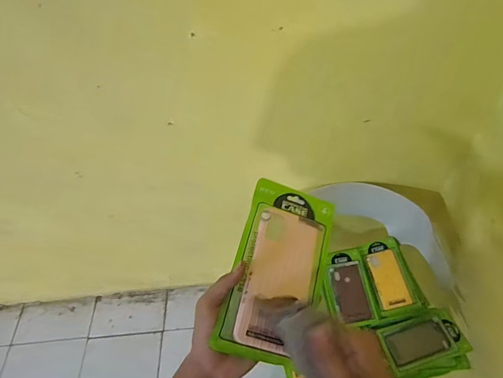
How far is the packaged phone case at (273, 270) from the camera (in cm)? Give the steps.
Endpoints: (299, 191), (250, 359)
Real size: about 21.4 cm
Size in pixels = sqrt((299 - 250)^2 + (359 - 191)^2) = 175 px
Focal length: about 350 px
Distance from the camera = focal length * real size / size in pixels = 350 * 21.4 / 175 = 42.8 cm
